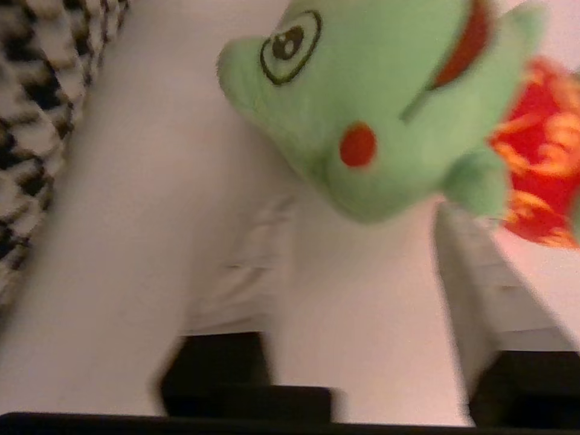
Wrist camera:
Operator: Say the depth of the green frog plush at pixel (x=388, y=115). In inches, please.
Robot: Approximately 5.2 in.
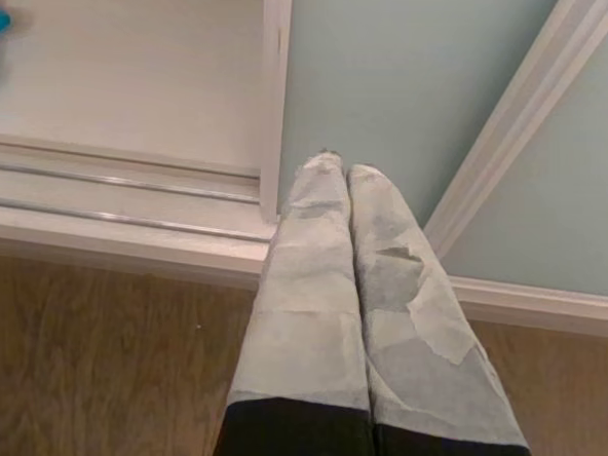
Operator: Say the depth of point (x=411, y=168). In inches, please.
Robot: Approximately 20.9 in.
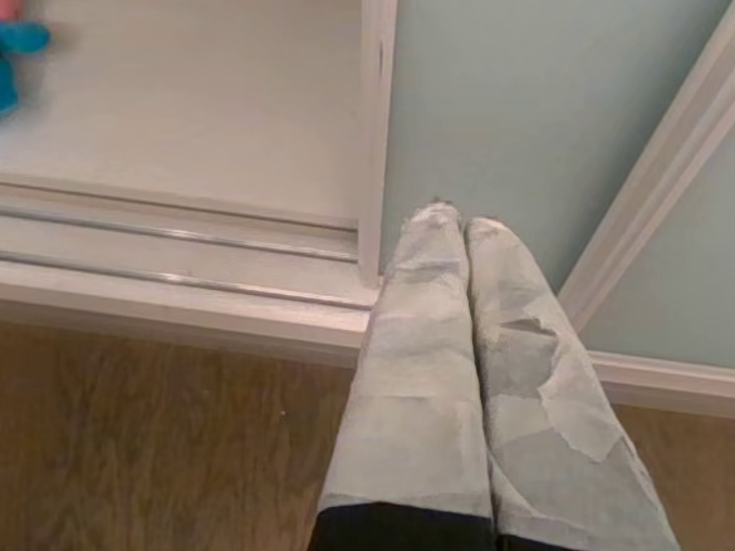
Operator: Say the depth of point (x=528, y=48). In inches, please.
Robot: Approximately 15.2 in.
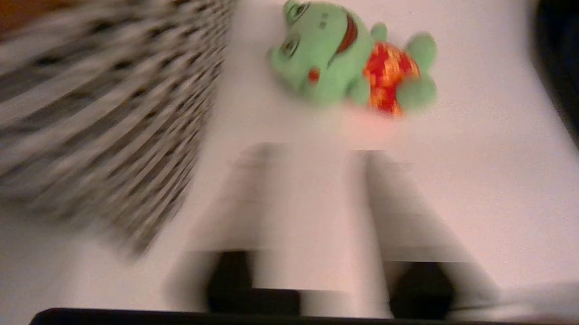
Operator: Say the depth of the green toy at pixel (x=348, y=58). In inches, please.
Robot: Approximately 11.8 in.
